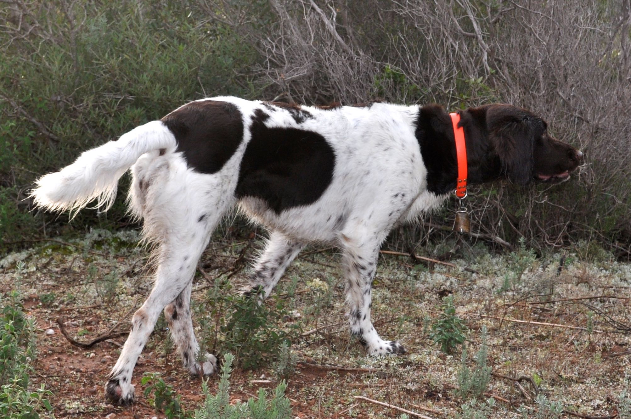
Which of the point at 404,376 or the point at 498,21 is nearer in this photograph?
the point at 404,376

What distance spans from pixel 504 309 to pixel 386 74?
108 inches

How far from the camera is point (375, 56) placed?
12719 millimetres

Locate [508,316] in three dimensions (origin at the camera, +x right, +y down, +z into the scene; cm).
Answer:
(130, 72, 924)

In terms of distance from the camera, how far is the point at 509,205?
11.9m

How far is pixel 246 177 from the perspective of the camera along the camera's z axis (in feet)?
23.1

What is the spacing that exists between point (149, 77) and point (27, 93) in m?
1.09

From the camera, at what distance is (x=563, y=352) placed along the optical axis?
8016 mm

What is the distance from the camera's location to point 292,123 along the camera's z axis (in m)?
7.38

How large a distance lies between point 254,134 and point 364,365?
1500 mm

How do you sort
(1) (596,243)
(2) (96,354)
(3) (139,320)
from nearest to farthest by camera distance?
(3) (139,320) < (2) (96,354) < (1) (596,243)

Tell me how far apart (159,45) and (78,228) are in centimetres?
178

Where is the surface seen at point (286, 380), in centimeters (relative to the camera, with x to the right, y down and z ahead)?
(-15, 88, 704)

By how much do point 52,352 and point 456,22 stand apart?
207 inches

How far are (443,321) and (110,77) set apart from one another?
4.46 m

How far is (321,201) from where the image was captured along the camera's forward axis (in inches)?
307

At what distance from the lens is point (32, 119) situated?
11.0 m

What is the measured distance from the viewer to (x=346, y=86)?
11.5m

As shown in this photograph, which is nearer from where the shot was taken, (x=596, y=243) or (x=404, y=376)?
(x=404, y=376)

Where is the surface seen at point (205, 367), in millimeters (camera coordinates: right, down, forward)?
(-582, 840, 7250)

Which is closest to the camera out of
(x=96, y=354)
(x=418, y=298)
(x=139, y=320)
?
(x=139, y=320)

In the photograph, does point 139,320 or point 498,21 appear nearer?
point 139,320

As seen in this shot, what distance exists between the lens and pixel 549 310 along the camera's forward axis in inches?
377
